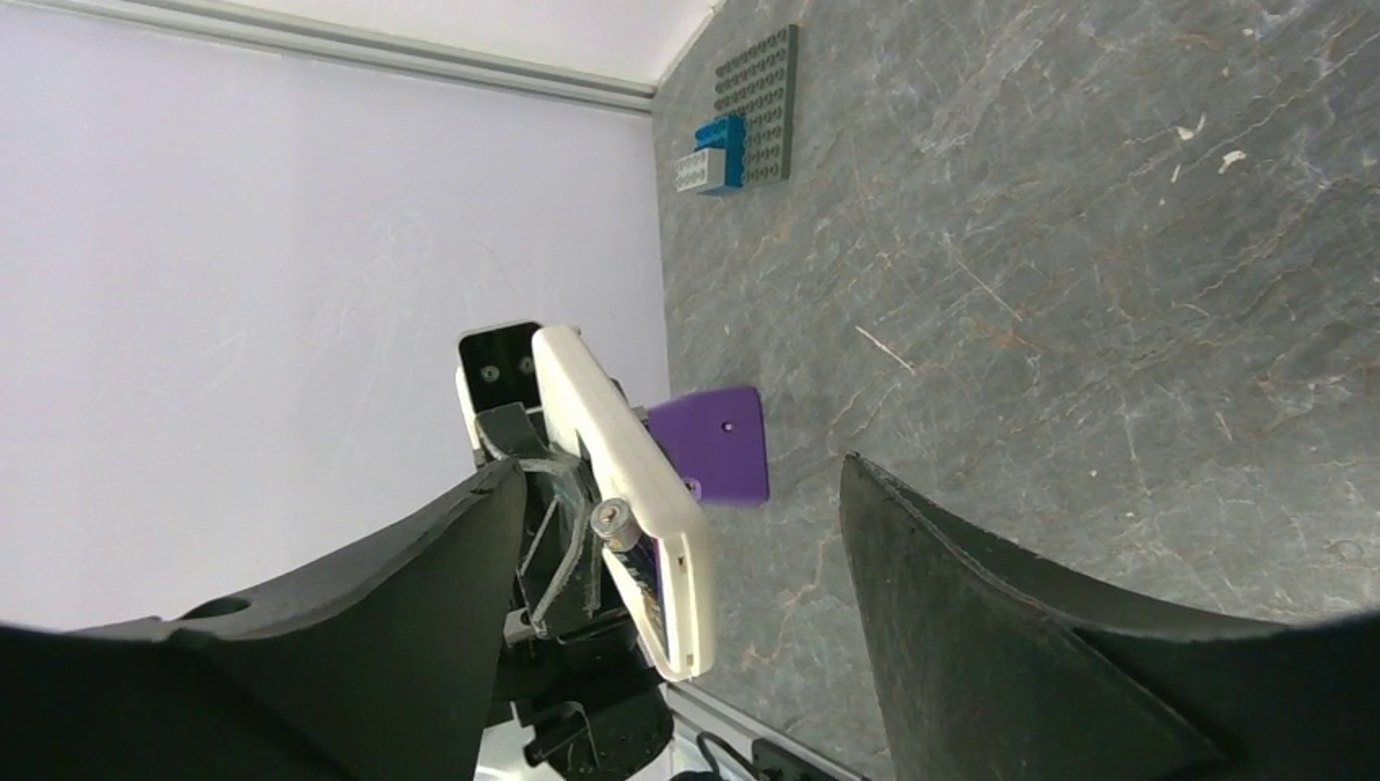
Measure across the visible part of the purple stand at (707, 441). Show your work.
Real span ≈ 9.9 cm
Edges: (703, 393), (713, 503)
Span in the image = √((713 - 703)² + (503 - 393)²) = 110 px
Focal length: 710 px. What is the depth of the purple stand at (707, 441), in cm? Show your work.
Depth = focal length · real span / span in the image = 710 · 9.9 / 110 = 63.9 cm
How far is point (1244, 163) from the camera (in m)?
0.30
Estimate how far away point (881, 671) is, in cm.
11.9
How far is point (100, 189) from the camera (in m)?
0.67
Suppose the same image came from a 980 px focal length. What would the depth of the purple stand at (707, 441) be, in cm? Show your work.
Depth = focal length · real span / span in the image = 980 · 9.9 / 110 = 88.2 cm
